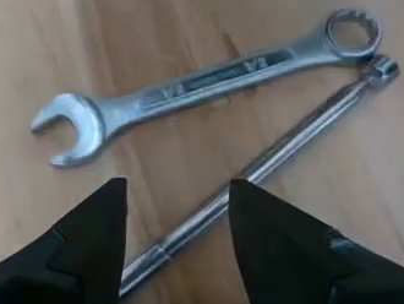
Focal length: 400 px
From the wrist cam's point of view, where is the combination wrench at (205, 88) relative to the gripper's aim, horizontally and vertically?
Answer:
right 0.5 in, up 0.7 in
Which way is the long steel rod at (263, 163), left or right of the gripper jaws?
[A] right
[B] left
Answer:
[A] right
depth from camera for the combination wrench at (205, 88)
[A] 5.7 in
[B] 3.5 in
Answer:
[A] 5.7 in
